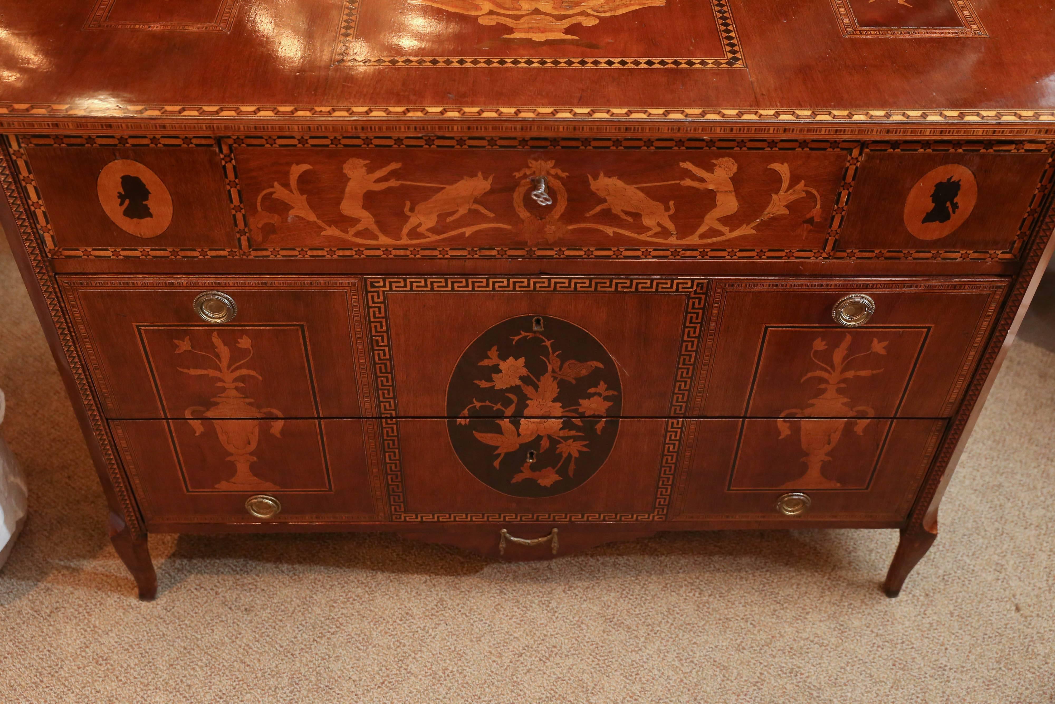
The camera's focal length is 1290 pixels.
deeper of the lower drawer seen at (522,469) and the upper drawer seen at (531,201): The lower drawer
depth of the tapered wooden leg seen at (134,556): 179 centimetres
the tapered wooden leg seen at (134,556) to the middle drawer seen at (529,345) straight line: 65 centimetres
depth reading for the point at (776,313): 155 centimetres
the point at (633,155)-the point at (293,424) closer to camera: The point at (633,155)
